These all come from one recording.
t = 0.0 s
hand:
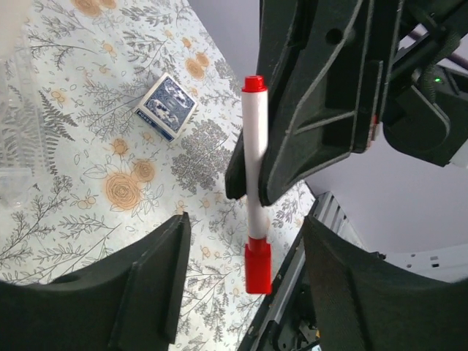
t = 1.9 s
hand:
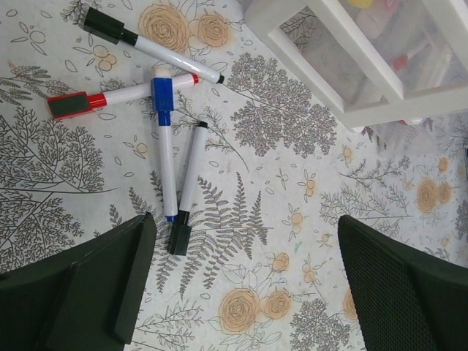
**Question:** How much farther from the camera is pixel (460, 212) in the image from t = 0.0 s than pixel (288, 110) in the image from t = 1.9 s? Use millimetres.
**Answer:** 343

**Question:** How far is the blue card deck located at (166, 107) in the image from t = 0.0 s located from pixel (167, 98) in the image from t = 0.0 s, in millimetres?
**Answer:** 18

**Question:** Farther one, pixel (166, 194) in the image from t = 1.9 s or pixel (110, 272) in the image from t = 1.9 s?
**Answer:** pixel (166, 194) in the image from t = 1.9 s

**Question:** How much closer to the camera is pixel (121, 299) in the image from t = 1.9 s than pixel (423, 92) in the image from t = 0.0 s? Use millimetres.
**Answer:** 106

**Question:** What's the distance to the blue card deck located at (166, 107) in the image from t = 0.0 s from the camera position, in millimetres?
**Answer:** 431

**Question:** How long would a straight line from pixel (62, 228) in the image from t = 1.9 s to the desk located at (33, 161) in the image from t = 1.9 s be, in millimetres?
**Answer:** 47

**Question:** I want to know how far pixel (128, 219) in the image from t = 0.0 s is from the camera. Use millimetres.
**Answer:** 349

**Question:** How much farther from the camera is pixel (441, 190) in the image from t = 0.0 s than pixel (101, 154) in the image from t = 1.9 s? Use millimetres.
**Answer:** 413

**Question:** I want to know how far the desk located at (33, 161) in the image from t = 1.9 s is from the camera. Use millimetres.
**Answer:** 206

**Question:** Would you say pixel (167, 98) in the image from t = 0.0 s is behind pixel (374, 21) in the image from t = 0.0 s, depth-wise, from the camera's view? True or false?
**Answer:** true

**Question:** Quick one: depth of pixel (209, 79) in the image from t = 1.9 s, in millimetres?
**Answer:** 255

